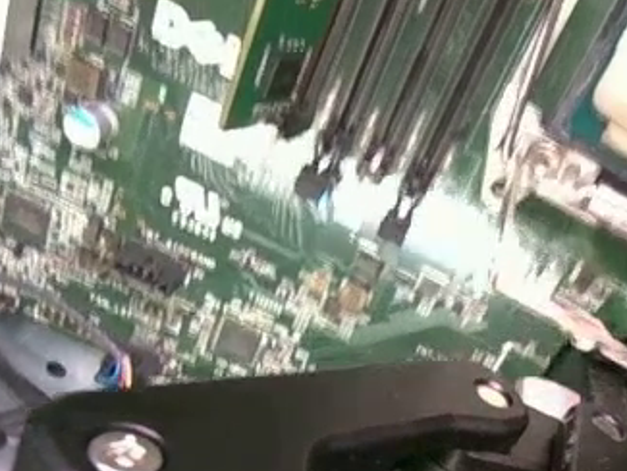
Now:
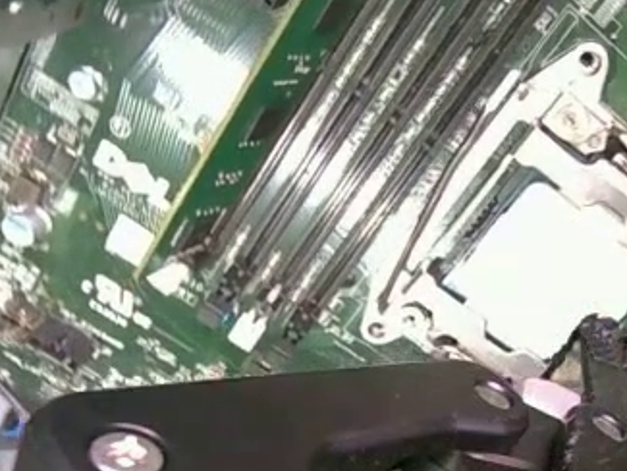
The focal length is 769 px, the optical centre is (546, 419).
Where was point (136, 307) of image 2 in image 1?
[223, 212]
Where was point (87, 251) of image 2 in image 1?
[161, 150]
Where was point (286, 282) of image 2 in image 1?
[390, 143]
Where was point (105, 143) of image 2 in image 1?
[162, 2]
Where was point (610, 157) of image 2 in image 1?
out of view
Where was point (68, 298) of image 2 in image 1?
[149, 214]
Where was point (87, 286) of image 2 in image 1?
[167, 196]
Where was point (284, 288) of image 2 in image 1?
[388, 151]
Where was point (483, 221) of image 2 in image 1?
[618, 12]
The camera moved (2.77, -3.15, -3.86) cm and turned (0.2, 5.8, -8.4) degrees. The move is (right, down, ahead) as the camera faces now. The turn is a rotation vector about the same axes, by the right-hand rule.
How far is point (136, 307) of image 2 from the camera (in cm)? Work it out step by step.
Match in image 1: (223, 212)
Lens distortion: small
Corrected for the turn = (223, 212) rotated by (-0.2, -5.8, 8.4) degrees = (164, 152)
Parallax in y = 152 - 307 = -155 px
Pixels from centre = 152 - 419 = -267 px
Depth = (focal length * move down - pixels from centre * move ahead) / parallax = (769 * (-3.15) - (-267) * (-3.86)) / (-155) = (-2422.35 - 1030.62) / (-155) = -3452.97 / (-155) = 22.3 cm
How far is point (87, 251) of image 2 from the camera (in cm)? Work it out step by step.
Match in image 1: (161, 150)
Lens distortion: small
Corrected for the turn = (161, 150) rotated by (-0.2, -5.8, 8.4) degrees = (106, 76)
Parallax in y = 76 - 251 = -175 px
Pixels from centre = 76 - 419 = -343 px
Depth = (focal length * move down - pixels from centre * move ahead) / parallax = (769 * (-3.15) - (-343) * (-3.86)) / (-175) = (-2422.35 - 1323.98) / (-175) = -3746.33 / (-175) = 21.4 cm
